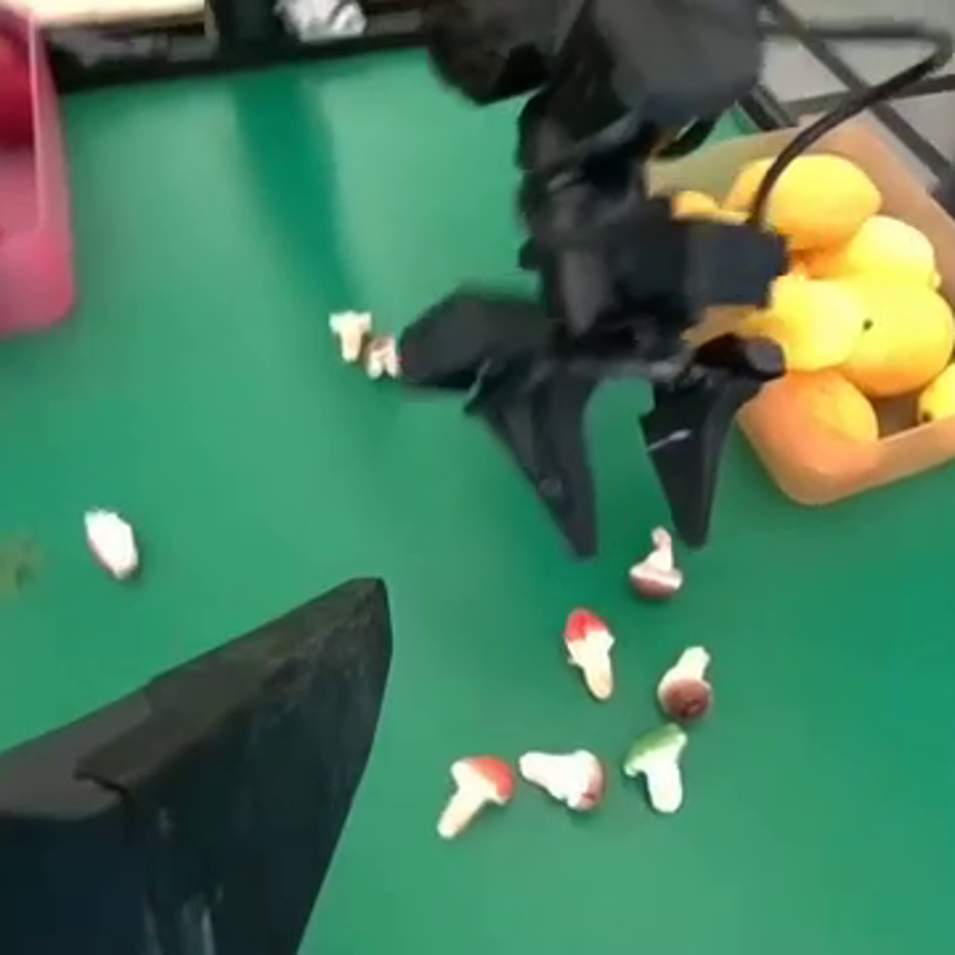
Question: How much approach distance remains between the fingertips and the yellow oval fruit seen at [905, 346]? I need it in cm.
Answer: 39.3 cm

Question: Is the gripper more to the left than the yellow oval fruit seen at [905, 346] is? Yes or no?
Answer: yes

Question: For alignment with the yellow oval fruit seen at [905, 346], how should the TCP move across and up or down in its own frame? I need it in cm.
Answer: 16.0 cm right, then 4.9 cm down

